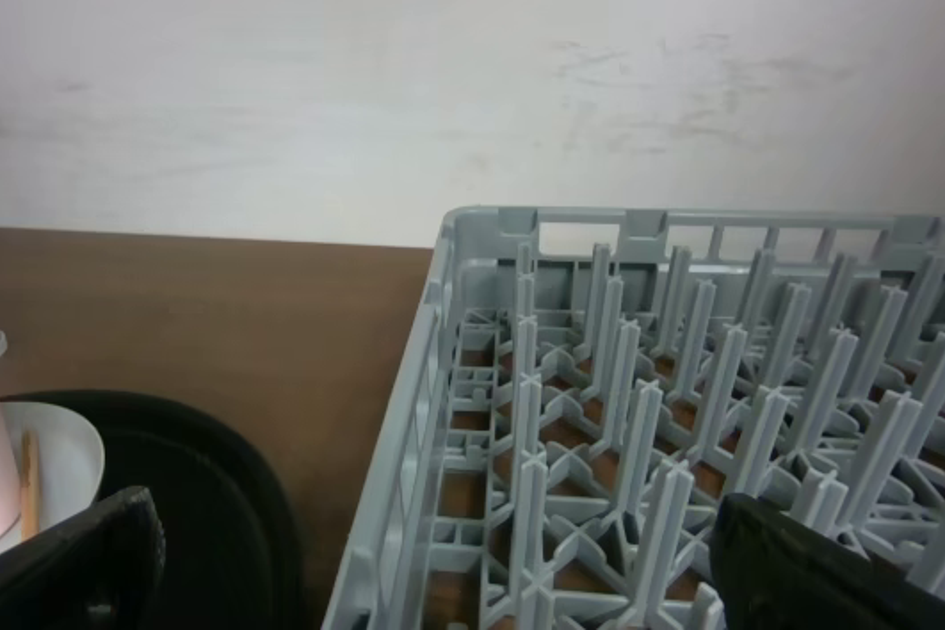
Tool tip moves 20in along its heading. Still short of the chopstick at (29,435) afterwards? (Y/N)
N
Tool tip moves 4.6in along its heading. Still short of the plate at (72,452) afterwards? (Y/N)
Y
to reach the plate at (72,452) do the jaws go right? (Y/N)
N
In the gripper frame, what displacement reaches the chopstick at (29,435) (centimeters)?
25.4cm left / 15.1cm down / 22.0cm forward
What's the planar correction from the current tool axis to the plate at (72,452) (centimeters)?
21.9cm left / 15.2cm down
